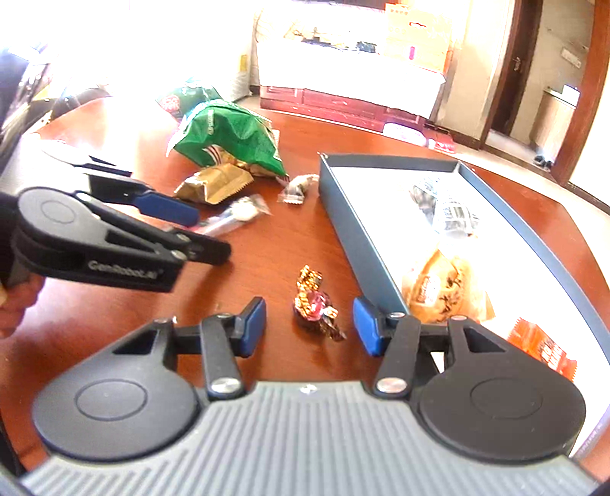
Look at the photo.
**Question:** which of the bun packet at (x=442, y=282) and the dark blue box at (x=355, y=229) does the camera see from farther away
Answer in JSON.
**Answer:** {"value": "dark blue box"}

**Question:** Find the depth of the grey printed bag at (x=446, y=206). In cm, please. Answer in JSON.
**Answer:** {"value_cm": 21.7}

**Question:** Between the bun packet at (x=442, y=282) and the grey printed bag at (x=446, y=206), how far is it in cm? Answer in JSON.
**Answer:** {"value_cm": 9.6}

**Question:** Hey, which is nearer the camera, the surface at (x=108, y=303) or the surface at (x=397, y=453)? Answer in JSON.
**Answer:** {"value": "surface at (x=397, y=453)"}

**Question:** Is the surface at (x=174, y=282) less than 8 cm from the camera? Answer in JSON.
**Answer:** {"value": false}

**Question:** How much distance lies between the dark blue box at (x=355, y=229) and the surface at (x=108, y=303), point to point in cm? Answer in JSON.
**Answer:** {"value_cm": 18.1}

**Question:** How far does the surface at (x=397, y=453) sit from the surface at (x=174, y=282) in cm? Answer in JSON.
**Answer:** {"value_cm": 12.6}

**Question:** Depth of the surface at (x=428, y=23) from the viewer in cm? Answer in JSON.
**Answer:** {"value_cm": 119.1}

